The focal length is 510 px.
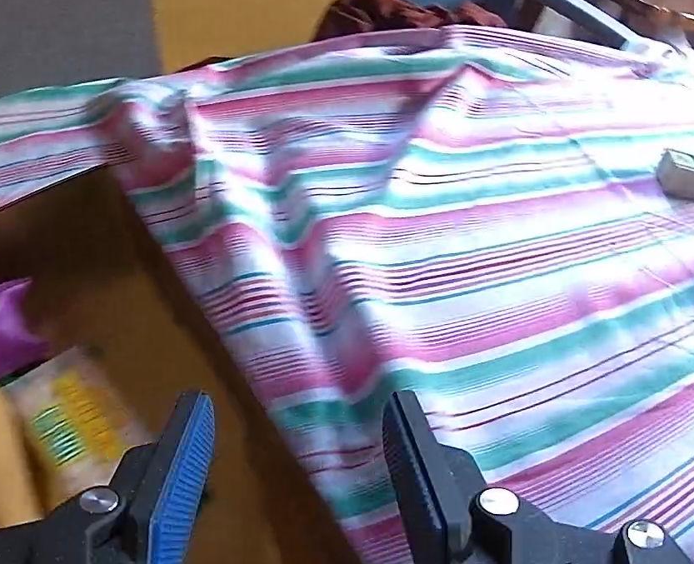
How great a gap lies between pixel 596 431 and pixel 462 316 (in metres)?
0.098

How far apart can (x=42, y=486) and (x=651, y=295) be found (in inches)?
14.57

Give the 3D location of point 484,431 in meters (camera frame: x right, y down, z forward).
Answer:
(0.066, 0.071, 0.232)

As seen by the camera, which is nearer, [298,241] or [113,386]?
[113,386]

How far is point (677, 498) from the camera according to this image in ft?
0.677

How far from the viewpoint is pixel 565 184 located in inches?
14.99

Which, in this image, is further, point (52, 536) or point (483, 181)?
point (483, 181)

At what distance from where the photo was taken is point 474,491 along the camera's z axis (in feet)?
0.274

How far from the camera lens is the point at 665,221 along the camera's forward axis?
36.3 cm

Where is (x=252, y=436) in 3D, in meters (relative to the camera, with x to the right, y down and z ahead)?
(-0.043, 0.072, 0.227)

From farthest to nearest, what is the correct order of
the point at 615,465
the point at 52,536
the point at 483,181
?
the point at 483,181
the point at 615,465
the point at 52,536

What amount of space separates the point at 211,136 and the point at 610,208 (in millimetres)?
322

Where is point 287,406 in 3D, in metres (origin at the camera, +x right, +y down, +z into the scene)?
(-0.027, 0.059, 0.236)

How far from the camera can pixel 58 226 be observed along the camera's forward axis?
0.282 metres

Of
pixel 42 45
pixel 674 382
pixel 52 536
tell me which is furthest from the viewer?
pixel 42 45

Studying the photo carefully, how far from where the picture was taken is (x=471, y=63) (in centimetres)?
45.6

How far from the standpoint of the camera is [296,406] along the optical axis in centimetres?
23.6

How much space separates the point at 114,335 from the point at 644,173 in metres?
0.446

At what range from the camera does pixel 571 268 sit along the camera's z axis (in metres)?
0.316

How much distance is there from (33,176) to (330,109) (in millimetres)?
257

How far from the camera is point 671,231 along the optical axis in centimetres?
35.5

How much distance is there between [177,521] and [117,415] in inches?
5.86

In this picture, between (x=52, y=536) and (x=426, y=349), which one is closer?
(x=52, y=536)
